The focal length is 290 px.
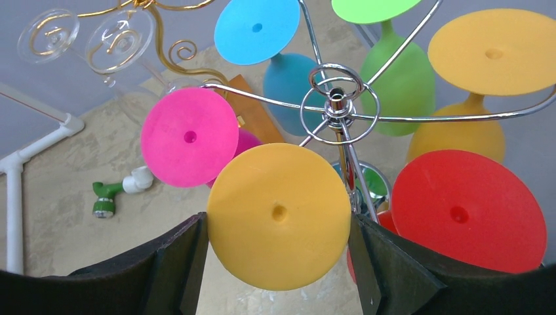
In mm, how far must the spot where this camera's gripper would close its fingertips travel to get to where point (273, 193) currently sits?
11

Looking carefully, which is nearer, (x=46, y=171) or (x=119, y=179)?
(x=119, y=179)

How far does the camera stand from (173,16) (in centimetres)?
61.8

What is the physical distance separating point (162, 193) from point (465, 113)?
1.830ft

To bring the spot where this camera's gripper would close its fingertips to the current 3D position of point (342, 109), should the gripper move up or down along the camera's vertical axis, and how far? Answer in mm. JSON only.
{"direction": "up", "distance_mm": 61}

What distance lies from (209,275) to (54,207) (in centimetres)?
43.4

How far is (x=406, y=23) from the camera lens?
0.517 meters

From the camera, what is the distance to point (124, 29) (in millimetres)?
255

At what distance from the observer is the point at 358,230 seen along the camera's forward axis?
0.127 meters

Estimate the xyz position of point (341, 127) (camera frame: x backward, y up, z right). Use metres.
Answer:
(-0.203, 0.024, 0.041)

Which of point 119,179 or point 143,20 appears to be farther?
point 119,179

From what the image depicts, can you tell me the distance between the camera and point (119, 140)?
2.218ft

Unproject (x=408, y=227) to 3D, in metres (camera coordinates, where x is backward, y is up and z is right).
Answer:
(-0.146, -0.034, 0.064)

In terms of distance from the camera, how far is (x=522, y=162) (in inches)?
15.42

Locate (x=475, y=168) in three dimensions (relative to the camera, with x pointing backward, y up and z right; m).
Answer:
(-0.157, -0.004, 0.107)

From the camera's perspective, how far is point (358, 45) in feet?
1.985

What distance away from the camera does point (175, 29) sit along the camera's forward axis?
25.33 inches

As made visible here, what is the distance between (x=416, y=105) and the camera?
28.4 centimetres

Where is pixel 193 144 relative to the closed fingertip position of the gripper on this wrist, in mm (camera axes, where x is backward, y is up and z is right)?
(-61, 38, -64)

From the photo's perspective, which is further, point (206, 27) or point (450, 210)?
point (206, 27)

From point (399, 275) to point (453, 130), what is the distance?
0.605 feet

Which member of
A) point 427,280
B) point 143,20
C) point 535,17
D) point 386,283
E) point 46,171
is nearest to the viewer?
point 427,280

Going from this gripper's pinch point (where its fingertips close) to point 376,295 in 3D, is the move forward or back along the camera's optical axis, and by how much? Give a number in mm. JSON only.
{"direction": "back", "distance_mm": 44}

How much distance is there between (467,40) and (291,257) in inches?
6.92

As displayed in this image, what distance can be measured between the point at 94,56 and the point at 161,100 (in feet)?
0.341

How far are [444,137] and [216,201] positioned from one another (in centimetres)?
19.3

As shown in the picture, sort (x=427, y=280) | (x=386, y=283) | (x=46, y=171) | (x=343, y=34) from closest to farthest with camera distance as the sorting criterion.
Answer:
(x=427, y=280) < (x=386, y=283) < (x=343, y=34) < (x=46, y=171)
